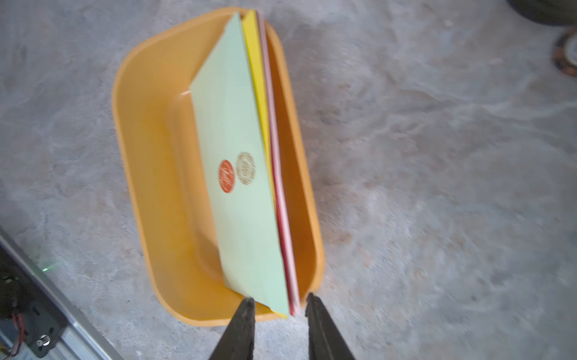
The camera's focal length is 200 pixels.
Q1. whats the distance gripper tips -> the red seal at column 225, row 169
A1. From the fingertips, the distance to the red seal at column 225, row 169 comes to 131 mm.

